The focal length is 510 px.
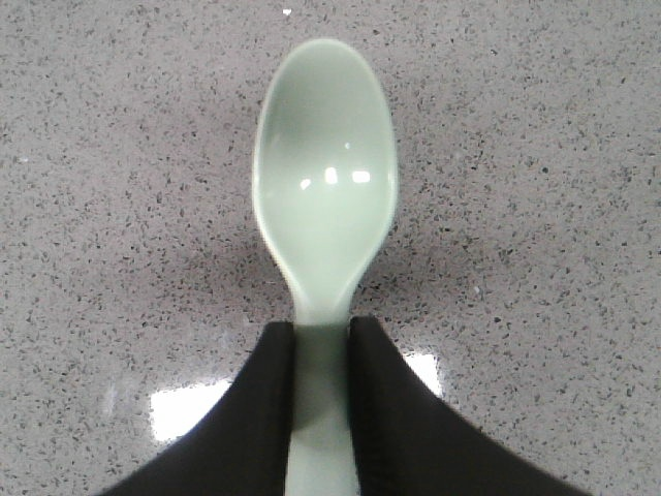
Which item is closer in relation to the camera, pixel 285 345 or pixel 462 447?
pixel 462 447

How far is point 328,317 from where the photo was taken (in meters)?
0.116

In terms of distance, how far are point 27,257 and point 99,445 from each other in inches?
3.93

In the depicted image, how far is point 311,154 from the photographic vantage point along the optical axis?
14.1 cm

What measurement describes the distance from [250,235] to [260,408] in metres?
0.186

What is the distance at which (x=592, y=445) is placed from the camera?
253mm

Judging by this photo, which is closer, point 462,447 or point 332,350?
point 462,447

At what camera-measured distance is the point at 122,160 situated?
0.266 m

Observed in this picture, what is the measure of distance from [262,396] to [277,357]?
0.014 meters

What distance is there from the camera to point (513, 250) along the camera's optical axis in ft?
0.865

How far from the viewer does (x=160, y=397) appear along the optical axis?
0.254 m

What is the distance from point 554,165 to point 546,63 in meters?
0.055

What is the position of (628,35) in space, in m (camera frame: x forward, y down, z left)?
(0.277, -0.103, -0.166)

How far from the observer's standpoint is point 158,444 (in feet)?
0.825

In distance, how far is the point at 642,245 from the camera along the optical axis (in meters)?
0.264

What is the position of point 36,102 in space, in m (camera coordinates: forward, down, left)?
(0.269, -0.065, 0.147)

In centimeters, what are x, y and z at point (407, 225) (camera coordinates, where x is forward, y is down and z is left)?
(26.4, 0.0, -4.6)

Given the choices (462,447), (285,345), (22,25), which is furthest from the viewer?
(22,25)

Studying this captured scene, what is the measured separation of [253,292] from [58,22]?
178 mm

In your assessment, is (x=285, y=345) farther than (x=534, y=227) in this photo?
No

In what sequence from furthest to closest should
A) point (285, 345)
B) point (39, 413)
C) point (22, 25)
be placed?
1. point (22, 25)
2. point (39, 413)
3. point (285, 345)

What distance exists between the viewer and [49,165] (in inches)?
10.46

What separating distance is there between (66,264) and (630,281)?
286 mm
